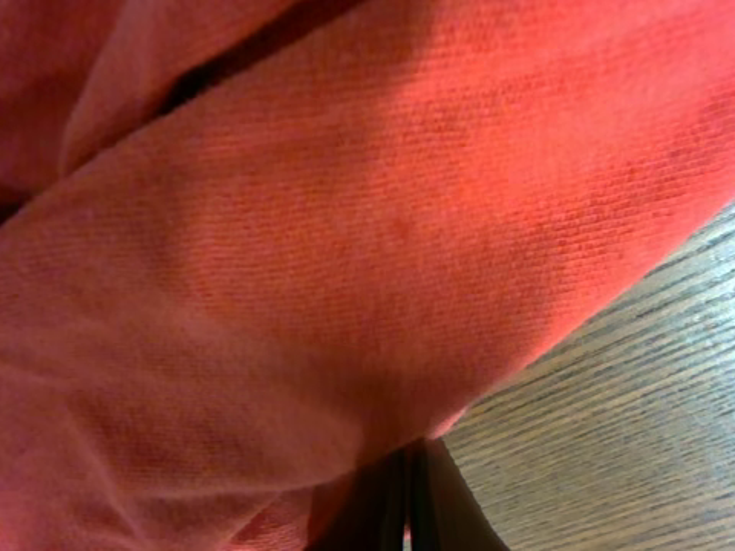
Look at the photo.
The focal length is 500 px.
Tell me whether the spot at [432, 248] is closer to the camera than the spot at [525, 473]. -> yep
what depth is the spot at [421, 213] at -> 6.8 centimeters
Which sits further from the lens, the spot at [466, 117] or the spot at [101, 400]? -> the spot at [101, 400]
